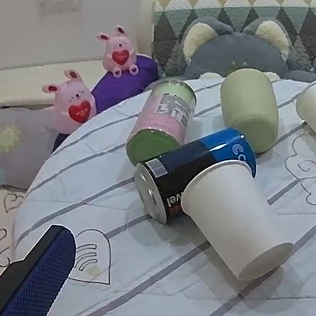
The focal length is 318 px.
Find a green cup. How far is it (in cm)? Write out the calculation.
Pixel: (251, 110)
Endpoints: (222, 115), (278, 108)
Span in the image = √((278 - 222)² + (115 - 108)²) = 56 px
Physical span ≈ 7.2 cm
Distance = focal length × physical span / span in the image = 318 × 7.2 / 56 = 40.9 cm
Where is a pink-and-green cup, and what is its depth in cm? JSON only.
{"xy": [162, 120], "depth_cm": 35.1}
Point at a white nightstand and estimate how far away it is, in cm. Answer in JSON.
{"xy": [16, 87], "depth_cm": 125.8}
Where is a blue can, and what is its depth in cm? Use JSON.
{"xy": [193, 169], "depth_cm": 29.1}
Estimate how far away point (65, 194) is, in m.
0.335
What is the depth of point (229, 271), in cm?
25.6
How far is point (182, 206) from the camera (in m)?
0.279
